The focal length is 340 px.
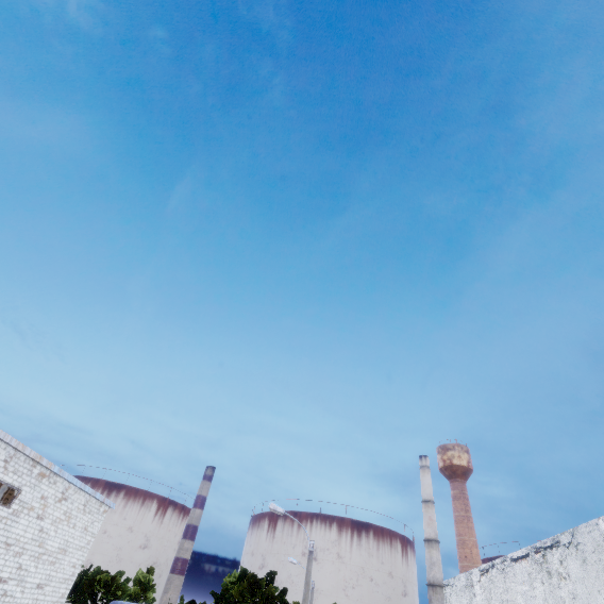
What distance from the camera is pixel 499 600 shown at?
29.9 feet

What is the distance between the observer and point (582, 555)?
6352mm

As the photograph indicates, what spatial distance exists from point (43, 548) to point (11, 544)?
2.99 metres

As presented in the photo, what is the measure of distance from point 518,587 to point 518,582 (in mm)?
121

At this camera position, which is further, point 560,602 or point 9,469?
point 9,469

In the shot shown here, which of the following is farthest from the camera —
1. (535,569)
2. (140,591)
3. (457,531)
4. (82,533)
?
(457,531)

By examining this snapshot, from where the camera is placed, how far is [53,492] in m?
23.2

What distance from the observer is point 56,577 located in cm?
2399

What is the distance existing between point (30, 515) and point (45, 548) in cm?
338

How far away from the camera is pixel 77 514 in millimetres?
25458

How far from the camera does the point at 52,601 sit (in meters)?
23.8

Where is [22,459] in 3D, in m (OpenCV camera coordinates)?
(-16.98, 9.69, 20.66)

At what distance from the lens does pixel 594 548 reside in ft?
19.9

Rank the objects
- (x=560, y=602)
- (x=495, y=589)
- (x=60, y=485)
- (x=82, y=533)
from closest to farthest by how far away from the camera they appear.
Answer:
(x=560, y=602) < (x=495, y=589) < (x=60, y=485) < (x=82, y=533)

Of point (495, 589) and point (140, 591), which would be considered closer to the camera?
point (495, 589)

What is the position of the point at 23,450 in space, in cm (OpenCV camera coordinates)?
(-1667, 897, 2037)

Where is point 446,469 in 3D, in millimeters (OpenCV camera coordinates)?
(33087, 38651, 77045)

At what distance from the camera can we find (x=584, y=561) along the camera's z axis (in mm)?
6284

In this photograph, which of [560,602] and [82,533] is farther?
[82,533]

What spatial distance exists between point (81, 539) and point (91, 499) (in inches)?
111

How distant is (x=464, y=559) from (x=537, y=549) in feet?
255

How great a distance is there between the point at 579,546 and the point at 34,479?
27.8 meters

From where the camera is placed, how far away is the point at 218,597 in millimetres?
37965
